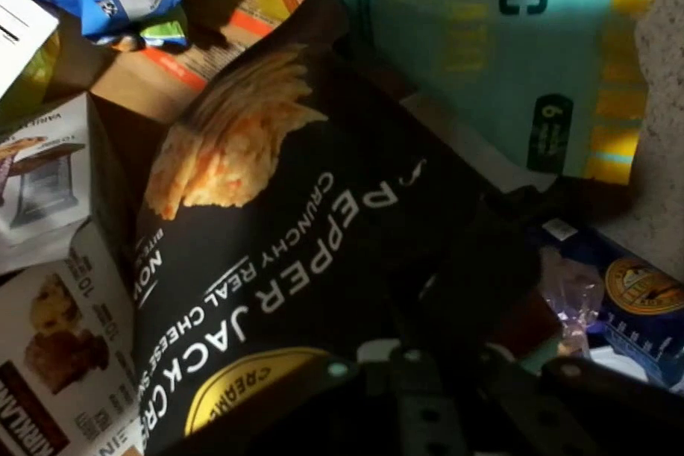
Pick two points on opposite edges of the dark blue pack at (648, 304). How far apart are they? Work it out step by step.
Physical size ≈ 9.4 cm
Edge pixels: (623, 354), (665, 273)
Size in the image = √((665 - 623)² + (354 - 273)²) = 91 px
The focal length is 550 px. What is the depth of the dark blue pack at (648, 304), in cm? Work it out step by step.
Distance from the camera = focal length · physical size / size in the image = 550 · 9.4 / 91 = 56.8 cm
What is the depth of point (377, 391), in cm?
12.2
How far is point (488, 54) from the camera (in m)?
0.270
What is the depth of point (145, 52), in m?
0.425
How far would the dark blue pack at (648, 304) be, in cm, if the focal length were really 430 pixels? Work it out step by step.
Distance from the camera = focal length · physical size / size in the image = 430 · 9.4 / 91 = 44.4 cm
